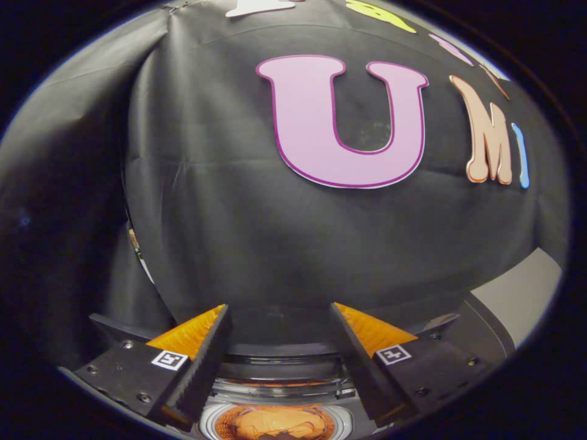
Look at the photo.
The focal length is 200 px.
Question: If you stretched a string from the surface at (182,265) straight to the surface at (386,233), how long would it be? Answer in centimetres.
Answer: Roughly 39.2 centimetres in a straight line.

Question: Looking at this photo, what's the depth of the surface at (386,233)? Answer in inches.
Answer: About 14.0 inches.

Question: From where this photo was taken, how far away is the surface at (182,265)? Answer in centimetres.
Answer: Its depth is about 32.2 centimetres.

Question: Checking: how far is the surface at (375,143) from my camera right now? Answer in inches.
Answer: Close to 12.0 inches.

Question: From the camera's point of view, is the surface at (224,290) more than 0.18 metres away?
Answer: yes

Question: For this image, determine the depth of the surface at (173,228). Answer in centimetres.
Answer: 30.0 centimetres.

